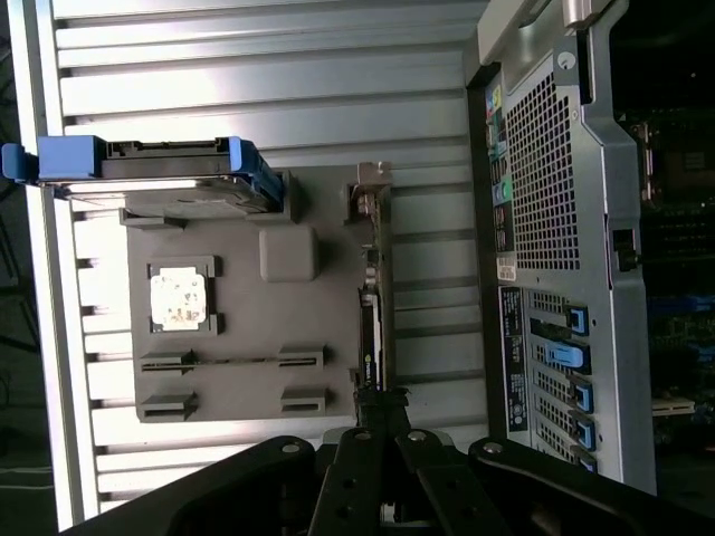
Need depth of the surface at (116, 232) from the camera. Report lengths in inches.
About 14.4 inches
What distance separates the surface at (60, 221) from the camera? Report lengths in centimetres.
About 36.5 centimetres
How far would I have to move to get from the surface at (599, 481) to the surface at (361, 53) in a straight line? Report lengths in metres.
About 0.360 metres
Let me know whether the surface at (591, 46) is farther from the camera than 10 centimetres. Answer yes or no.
Yes
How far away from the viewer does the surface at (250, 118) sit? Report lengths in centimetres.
About 36.6 centimetres
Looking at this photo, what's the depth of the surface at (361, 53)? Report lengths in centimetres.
About 36.4 centimetres
